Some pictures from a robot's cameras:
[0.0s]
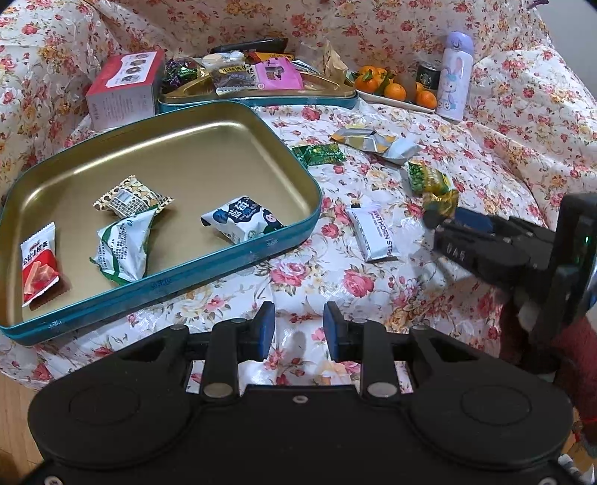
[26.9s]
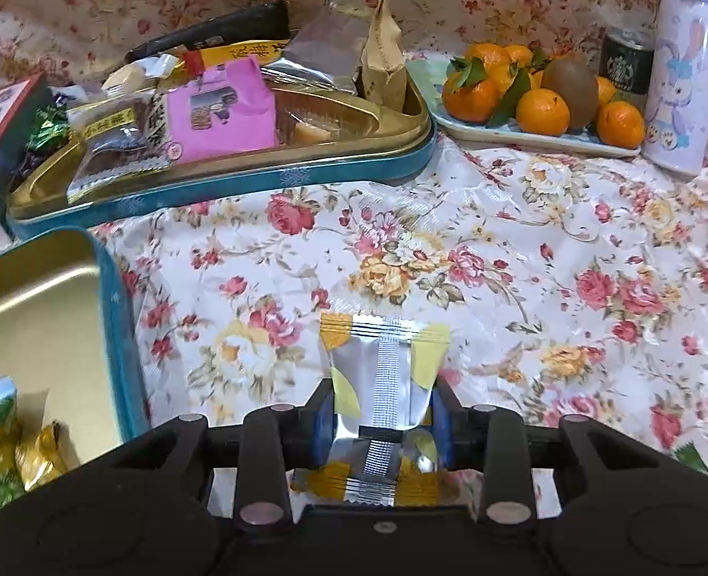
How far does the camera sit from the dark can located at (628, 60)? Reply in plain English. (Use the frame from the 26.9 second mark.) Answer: Roughly 27.1 cm.
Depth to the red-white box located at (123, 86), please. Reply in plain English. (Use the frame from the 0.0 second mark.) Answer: Roughly 26.1 cm.
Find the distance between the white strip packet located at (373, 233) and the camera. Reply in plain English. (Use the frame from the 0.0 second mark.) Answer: It's about 24.0 cm away.
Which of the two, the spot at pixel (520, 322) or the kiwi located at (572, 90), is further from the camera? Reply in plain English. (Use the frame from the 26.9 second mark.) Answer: The kiwi located at (572, 90) is the farther one.
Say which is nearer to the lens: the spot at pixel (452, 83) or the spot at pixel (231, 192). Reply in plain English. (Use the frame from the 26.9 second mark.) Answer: The closer one is the spot at pixel (231, 192).
